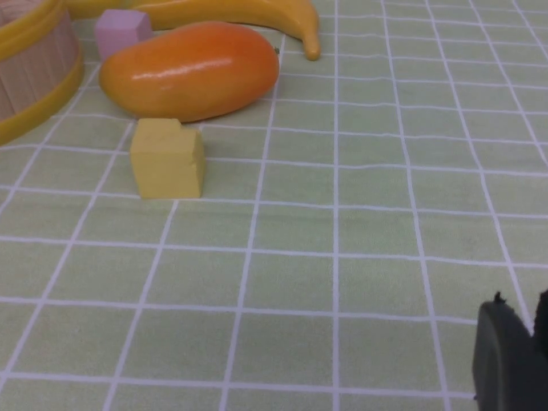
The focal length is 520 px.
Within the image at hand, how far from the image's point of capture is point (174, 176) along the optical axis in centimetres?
31.3

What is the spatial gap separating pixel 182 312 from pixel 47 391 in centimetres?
6.6

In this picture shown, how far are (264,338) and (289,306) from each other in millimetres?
22

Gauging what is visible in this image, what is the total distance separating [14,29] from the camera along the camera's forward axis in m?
0.35

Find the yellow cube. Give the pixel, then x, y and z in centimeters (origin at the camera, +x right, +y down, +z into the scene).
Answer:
(166, 158), at (-6.1, -2.7, 30.3)

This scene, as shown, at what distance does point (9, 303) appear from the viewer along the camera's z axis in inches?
10.61

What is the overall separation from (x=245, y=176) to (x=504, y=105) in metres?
0.22

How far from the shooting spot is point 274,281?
276 millimetres

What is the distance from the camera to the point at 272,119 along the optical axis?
1.272 feet

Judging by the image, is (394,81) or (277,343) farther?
(394,81)

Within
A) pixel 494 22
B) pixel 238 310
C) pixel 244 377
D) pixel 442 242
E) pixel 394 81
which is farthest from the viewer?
pixel 494 22

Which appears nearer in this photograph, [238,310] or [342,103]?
[238,310]

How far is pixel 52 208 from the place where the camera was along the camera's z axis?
1.050ft

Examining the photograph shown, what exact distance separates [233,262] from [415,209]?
0.12 m

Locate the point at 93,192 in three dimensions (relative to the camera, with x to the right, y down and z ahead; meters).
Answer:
(-0.110, -0.008, 0.330)

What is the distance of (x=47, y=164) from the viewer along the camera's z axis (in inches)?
13.79

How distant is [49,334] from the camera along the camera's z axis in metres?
0.26

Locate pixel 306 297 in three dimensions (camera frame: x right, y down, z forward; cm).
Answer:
(1.7, 4.8, 26.7)
